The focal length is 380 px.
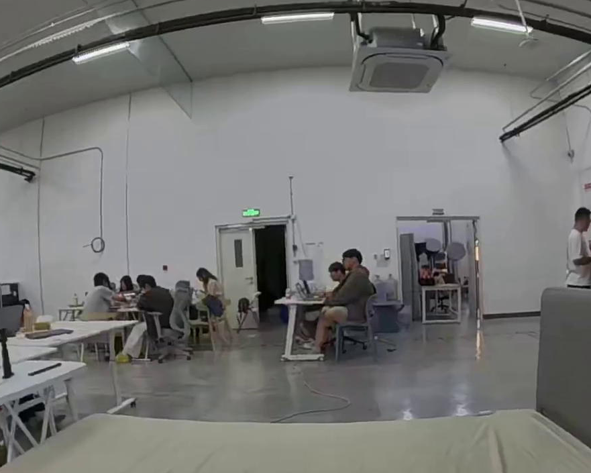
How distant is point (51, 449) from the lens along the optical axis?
1060 mm

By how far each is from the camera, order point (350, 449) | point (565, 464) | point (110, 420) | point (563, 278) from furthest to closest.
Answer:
point (563, 278)
point (110, 420)
point (350, 449)
point (565, 464)

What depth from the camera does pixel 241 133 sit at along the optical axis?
7588 millimetres

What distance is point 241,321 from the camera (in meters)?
6.985

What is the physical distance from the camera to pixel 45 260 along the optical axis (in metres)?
7.551

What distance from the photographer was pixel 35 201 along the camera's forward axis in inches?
303.56

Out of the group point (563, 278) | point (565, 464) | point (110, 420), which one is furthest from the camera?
point (563, 278)

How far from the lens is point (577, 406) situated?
0.954 metres

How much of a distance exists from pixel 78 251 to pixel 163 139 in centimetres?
301.7

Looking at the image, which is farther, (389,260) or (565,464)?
(389,260)

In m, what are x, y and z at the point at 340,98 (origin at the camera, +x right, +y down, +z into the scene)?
(0.897, -2.838, 7.540)

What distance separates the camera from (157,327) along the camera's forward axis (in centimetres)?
463.7

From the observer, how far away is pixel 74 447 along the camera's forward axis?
1097 millimetres

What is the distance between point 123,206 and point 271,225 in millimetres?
3201

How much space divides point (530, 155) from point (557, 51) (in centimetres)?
231.8

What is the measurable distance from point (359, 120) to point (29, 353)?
704.0 centimetres

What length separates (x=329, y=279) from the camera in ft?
23.383

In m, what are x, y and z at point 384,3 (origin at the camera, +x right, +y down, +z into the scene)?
(0.848, -2.353, 3.342)

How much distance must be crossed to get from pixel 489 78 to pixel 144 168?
25.027 ft

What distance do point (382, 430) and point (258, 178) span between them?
6558 mm

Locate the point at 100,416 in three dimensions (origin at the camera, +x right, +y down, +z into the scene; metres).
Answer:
(-0.897, 0.782, 1.444)

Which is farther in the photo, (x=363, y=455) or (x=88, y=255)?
(x=88, y=255)
